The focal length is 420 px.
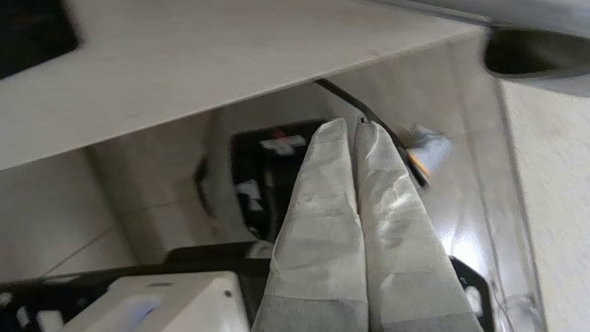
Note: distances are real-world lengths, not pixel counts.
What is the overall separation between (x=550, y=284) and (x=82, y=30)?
21.10 inches

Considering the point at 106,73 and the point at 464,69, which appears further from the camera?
the point at 464,69

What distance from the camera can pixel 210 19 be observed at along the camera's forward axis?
1.291ft

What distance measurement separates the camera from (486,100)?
103.7 cm

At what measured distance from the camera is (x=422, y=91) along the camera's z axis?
1.076 meters

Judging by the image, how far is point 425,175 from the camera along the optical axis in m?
1.117

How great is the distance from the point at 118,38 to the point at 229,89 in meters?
0.126

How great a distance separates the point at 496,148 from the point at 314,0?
88.3 cm

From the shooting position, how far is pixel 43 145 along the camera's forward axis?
0.492m

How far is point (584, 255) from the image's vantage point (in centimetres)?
38.4

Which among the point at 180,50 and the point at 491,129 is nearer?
the point at 180,50

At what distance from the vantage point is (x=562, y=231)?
38.3 centimetres

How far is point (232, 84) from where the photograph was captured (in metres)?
0.410

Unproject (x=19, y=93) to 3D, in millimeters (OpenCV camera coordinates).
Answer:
(-314, -83, 478)

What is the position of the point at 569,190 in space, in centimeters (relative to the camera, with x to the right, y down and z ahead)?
(25.1, 2.3, 37.1)

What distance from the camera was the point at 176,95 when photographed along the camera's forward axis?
42.9 centimetres

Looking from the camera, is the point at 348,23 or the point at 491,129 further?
the point at 491,129

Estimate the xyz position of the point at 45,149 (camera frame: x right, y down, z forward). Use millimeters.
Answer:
(-293, -20, 494)

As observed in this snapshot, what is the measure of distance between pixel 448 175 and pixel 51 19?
98.8 cm

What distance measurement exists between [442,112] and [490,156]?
17.3 centimetres

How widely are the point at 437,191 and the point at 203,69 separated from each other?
90.6 cm
